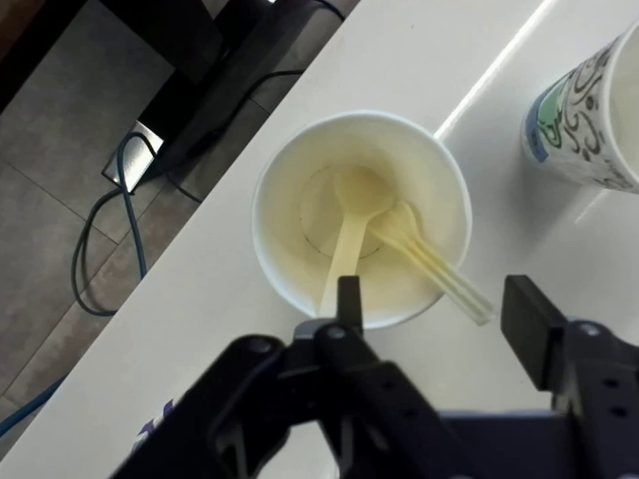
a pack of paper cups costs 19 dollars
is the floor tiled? yes, it is
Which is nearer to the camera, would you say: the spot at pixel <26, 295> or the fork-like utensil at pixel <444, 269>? the fork-like utensil at pixel <444, 269>
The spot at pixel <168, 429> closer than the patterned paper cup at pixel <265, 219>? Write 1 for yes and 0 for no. 1
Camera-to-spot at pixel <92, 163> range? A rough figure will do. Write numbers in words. one hundred twelve centimetres
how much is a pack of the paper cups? 19 dollars
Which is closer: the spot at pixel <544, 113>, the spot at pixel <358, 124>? the spot at pixel <358, 124>
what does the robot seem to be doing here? handling plastic utensils in a cup
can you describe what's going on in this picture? a black gripper is hovering over a white table, where a paper cup holds a pale spoon and a fork-like utensil. another cup with a swirly pattern sits off to the right. past the table edge there's a grey tiled floor with some cables on it.
